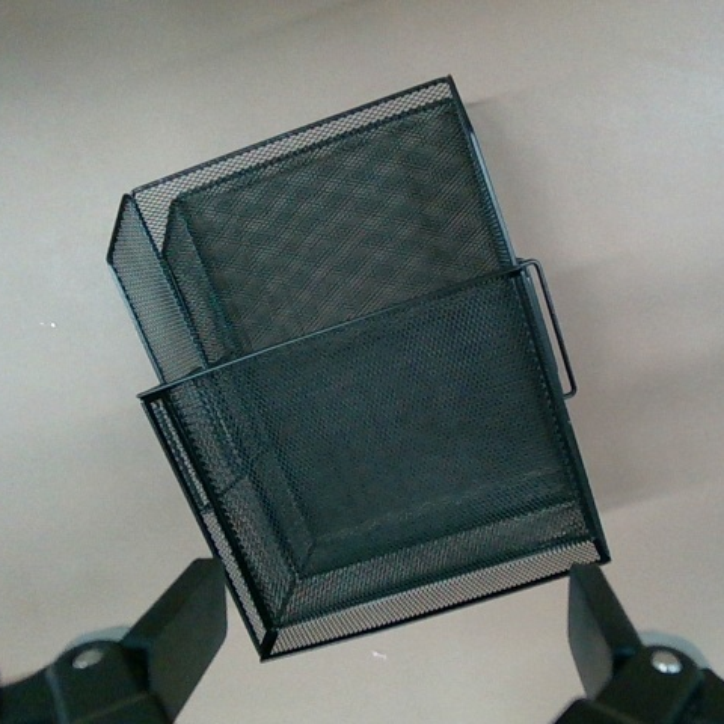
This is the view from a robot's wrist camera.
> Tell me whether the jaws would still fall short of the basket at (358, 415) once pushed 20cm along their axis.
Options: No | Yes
Yes
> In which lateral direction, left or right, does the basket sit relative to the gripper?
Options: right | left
left
